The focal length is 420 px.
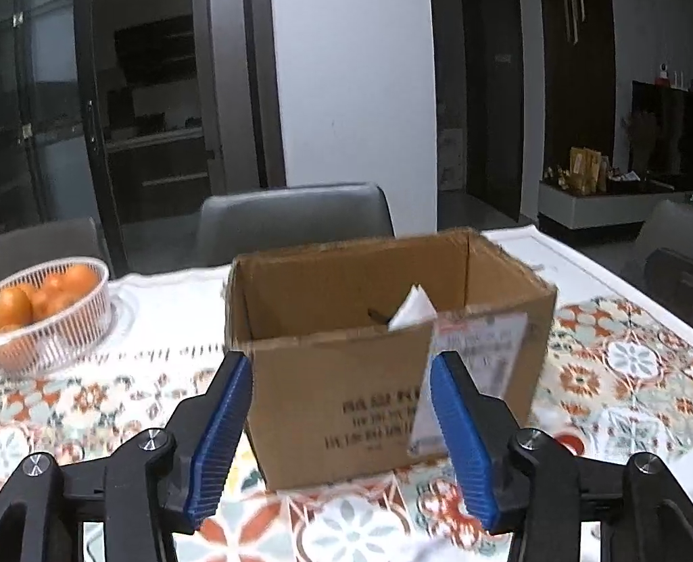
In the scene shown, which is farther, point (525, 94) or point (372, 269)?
point (525, 94)

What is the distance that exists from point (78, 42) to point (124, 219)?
2.255 meters

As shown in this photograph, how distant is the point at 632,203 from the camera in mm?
2216

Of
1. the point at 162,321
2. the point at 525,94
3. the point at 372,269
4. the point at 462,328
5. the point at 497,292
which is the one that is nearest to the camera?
the point at 462,328

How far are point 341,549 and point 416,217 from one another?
147.7 centimetres

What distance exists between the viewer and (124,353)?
49.5 cm

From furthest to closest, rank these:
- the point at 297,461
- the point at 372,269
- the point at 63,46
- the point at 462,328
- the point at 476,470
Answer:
the point at 63,46 → the point at 372,269 → the point at 297,461 → the point at 462,328 → the point at 476,470

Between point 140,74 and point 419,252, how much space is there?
3563mm

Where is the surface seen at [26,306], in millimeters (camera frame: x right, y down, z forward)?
(-470, 46, 481)

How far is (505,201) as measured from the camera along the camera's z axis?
3091mm

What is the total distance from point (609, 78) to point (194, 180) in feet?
10.832

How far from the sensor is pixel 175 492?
2.69 inches

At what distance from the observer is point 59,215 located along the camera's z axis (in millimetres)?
1473

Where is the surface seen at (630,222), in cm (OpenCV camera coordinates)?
(188.6, -35.7, 227.7)

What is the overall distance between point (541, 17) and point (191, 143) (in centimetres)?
278.0

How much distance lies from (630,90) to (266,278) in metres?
3.182

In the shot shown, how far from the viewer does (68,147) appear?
1.366m

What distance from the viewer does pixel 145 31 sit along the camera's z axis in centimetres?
273.0

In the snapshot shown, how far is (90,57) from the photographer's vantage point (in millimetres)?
1207

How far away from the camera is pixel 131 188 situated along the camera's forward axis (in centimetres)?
312.6

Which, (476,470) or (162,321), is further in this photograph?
(162,321)

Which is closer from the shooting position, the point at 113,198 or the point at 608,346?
the point at 608,346

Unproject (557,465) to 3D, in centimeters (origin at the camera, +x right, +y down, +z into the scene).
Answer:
(4.2, 3.7, 7.0)
